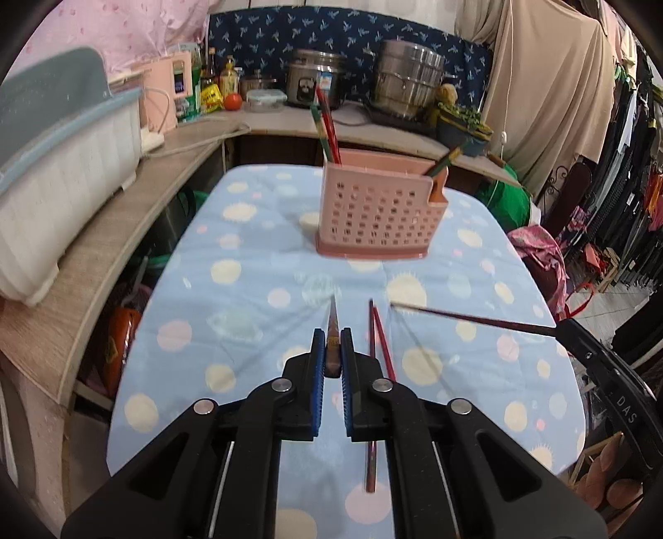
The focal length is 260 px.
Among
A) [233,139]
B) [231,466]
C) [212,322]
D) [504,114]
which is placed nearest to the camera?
[231,466]

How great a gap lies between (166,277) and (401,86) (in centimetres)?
93.8

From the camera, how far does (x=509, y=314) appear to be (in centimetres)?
34.2

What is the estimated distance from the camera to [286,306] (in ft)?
1.02

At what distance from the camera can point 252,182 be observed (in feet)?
1.68

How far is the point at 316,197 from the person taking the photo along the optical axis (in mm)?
491

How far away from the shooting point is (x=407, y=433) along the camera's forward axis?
0.05 metres

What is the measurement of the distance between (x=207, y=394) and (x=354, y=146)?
31.52 inches

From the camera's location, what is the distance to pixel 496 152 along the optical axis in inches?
37.65

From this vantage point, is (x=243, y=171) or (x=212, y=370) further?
(x=243, y=171)

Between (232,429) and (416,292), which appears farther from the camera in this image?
(416,292)

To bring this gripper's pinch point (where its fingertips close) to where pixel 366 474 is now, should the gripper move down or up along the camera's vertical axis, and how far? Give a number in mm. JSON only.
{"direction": "down", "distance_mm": 166}

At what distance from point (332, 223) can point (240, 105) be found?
0.82 metres

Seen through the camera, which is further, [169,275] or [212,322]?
[169,275]

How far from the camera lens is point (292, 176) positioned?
545 mm

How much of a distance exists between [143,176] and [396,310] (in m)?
0.52

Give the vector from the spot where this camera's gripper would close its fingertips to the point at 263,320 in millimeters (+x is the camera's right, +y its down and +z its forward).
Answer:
(-83, 27, 164)

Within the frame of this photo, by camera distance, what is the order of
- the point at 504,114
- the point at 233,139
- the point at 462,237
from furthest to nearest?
the point at 504,114, the point at 233,139, the point at 462,237

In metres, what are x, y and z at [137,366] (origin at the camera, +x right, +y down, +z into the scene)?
(-0.230, 0.115, 0.220)

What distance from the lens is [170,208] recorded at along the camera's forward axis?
21.62 inches

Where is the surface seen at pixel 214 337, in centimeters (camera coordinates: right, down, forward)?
(-13.8, 8.0, 26.8)

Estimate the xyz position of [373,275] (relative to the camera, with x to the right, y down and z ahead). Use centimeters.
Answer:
(5.9, 1.0, 36.3)

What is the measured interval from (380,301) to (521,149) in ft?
4.77

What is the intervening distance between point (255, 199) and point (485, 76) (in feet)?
4.31

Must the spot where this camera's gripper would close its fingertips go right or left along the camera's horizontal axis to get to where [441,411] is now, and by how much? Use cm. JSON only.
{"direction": "right", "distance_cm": 3.4}

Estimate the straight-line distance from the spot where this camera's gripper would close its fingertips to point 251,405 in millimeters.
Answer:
70

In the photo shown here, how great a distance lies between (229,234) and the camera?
38.8 cm
